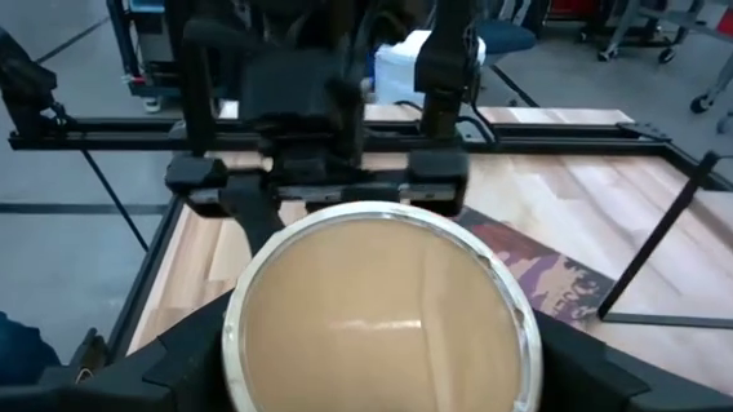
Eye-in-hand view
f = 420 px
Prompt: What about the smooth jar lid, within 5 cm of the jaw tips? (yes/no)
Response: yes

